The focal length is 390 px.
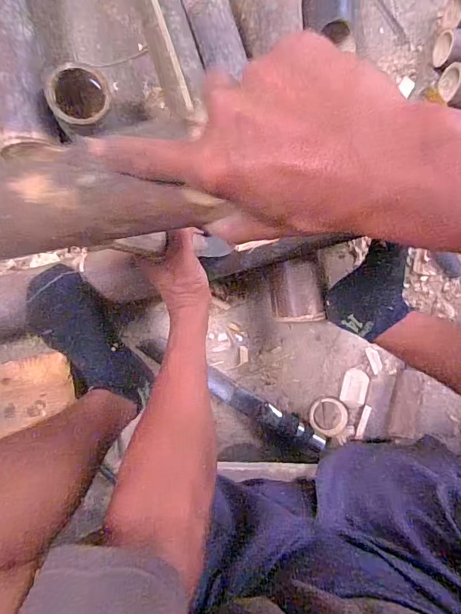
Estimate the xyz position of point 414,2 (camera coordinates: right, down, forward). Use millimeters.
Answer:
(311, -513, 664)

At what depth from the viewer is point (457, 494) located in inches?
15.99

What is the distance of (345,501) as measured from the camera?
447 mm

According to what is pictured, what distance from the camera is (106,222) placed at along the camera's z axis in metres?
0.268

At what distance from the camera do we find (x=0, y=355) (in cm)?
58.3

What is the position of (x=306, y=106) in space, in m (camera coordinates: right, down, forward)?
(0.033, -0.089, 0.174)

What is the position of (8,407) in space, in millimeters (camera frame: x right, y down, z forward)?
(-302, 136, 535)

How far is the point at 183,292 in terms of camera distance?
1.420 ft

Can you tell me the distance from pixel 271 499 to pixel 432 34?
2.554ft

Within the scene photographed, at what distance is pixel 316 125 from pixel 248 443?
55.8cm

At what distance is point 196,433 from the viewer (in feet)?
1.220

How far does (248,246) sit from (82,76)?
30.0 cm

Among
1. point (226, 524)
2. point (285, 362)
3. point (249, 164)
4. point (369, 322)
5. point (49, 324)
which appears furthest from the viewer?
point (285, 362)

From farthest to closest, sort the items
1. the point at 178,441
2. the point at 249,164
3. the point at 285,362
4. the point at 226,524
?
the point at 285,362
the point at 226,524
the point at 178,441
the point at 249,164

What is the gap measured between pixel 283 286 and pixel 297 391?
18.2cm

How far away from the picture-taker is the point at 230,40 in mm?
559

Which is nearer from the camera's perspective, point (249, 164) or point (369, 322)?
point (249, 164)

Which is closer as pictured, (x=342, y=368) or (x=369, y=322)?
(x=369, y=322)

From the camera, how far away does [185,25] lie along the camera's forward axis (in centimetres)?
54.5

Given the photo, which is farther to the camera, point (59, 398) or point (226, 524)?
point (59, 398)

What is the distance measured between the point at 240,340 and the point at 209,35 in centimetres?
44.6

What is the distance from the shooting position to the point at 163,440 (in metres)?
0.357

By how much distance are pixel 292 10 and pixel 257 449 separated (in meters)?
0.665
